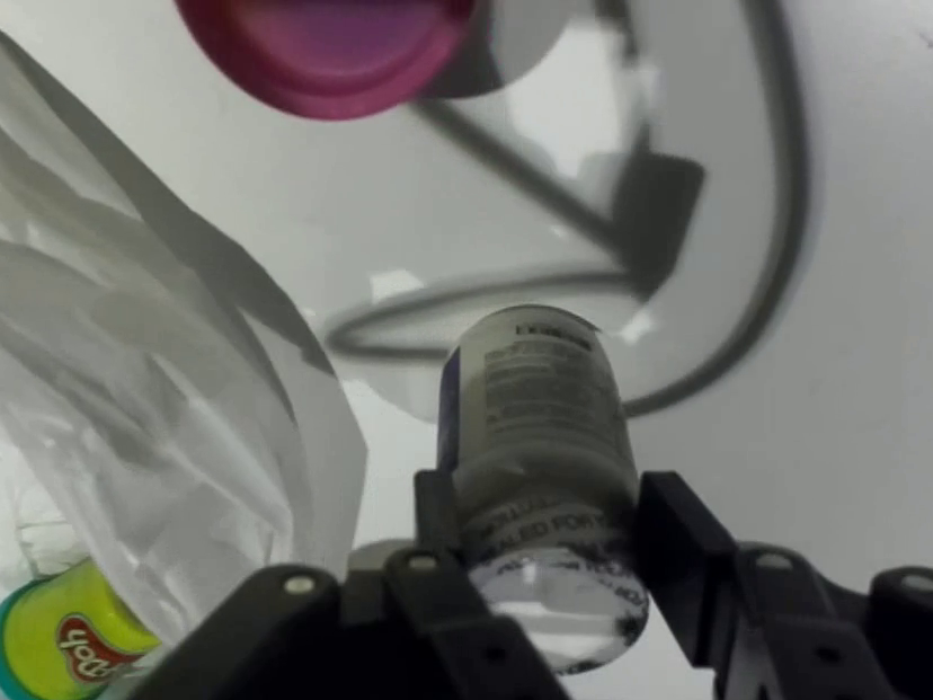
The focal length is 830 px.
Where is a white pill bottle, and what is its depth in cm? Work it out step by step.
Position in the image: (542, 395)
Edge pixels: (500, 309), (585, 670)
Size in pixels = sqrt((585 - 500)**2 + (670 - 309)**2) = 371 px
Real size ~ 8.8 cm
Distance = focal length * real size / size in pixels = 830 * 8.8 / 371 = 19.7 cm
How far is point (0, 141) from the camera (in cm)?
18.6
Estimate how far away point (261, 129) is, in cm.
20.3
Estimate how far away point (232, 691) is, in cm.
9.6
